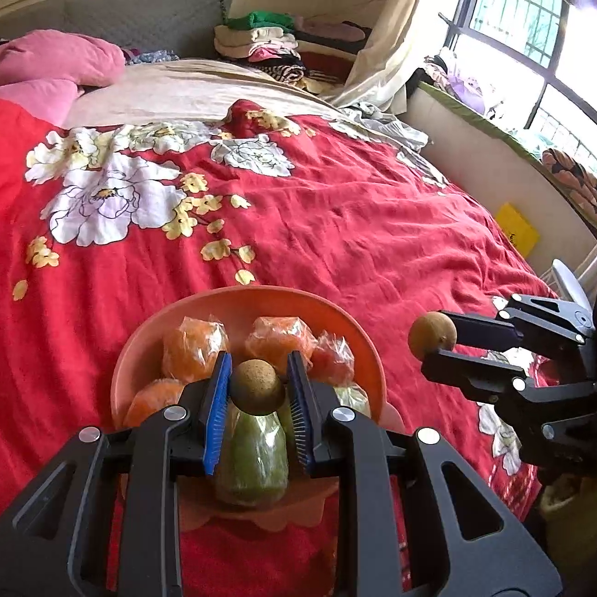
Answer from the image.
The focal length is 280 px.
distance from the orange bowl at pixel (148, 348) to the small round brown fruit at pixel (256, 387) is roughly 7.8 cm
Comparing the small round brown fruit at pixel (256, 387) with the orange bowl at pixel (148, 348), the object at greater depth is the orange bowl.
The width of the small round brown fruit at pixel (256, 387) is 2.1 cm.
